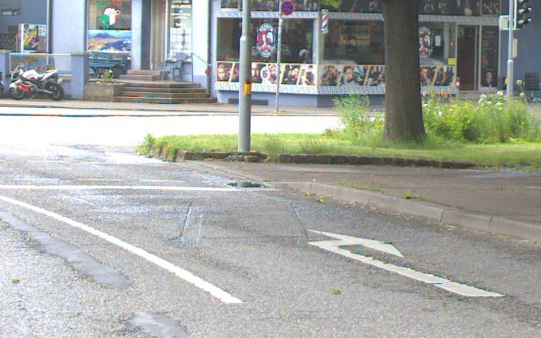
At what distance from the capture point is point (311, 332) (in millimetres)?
11597

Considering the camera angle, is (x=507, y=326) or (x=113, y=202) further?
(x=113, y=202)

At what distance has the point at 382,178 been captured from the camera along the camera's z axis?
2492cm

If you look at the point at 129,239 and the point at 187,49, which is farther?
the point at 187,49

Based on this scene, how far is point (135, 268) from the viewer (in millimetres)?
14777

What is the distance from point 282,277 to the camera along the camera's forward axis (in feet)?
47.2

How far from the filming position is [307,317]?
12273mm

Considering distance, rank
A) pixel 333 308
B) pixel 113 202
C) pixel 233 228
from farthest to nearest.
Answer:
pixel 113 202, pixel 233 228, pixel 333 308

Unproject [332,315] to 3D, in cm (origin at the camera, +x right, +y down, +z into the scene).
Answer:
(34, 81, 1242)

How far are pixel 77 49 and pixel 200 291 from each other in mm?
59388

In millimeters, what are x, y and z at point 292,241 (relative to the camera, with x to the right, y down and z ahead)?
(166, 553, 17022)

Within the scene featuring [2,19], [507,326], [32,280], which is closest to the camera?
[507,326]

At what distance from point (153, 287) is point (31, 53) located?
180 feet

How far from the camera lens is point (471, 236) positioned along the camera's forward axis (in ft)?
58.1

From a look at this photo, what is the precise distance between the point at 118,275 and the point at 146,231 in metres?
3.19

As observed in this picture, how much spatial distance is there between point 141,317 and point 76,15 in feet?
199

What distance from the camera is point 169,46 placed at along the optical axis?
6926 cm

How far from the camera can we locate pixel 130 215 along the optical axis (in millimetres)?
19108

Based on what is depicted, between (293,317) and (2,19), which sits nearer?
(293,317)

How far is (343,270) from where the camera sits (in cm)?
1486

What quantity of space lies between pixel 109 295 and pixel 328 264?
2.25m

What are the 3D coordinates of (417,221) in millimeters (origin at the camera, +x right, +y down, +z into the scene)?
(1268, 450, 19167)

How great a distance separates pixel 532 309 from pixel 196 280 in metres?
2.38
